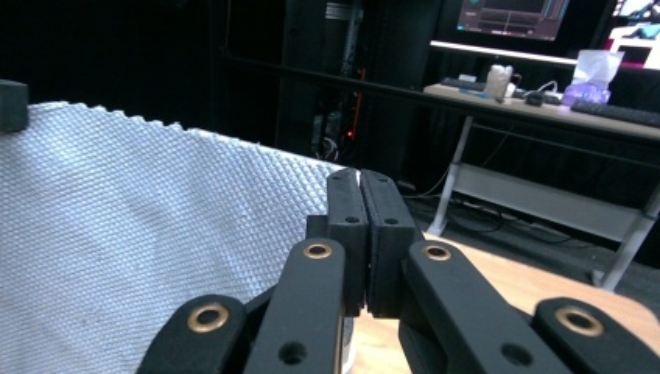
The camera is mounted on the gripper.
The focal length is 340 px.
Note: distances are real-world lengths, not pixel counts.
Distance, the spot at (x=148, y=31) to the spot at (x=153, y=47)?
That's roughly 0.06 meters.
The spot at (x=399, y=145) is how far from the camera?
Maybe 1.62 meters.
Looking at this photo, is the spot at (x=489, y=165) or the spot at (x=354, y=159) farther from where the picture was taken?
The spot at (x=354, y=159), by depth.
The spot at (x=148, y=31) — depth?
Around 1.26 meters.
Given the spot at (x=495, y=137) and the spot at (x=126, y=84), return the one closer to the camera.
Going with the spot at (x=126, y=84).
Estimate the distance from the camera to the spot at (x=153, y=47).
Its depth is about 1.29 meters.
